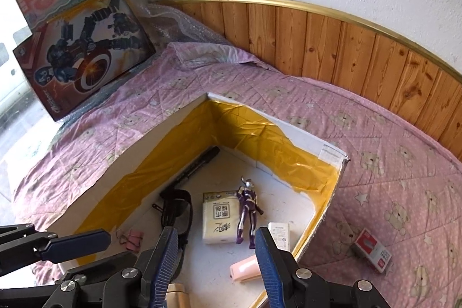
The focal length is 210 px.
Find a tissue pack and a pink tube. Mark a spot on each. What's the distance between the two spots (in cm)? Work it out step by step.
Tissue pack: pixel (218, 223), depth ≈ 28.5 cm
Pink tube: pixel (246, 271), depth ≈ 23.6 cm
Difference in the image plane ≈ 6.0 cm
Depth difference = 28.5 − 23.6 = 4.9 cm
Distance = √(difference in the image plane² + depth difference²) = √(6.0² + 4.9²) = 7.7 cm
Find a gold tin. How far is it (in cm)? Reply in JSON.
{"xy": [179, 306], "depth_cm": 20.5}
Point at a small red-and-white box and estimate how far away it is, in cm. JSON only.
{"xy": [372, 254], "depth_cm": 23.1}
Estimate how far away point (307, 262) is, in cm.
25.9
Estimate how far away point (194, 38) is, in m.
0.603
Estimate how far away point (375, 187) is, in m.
0.311
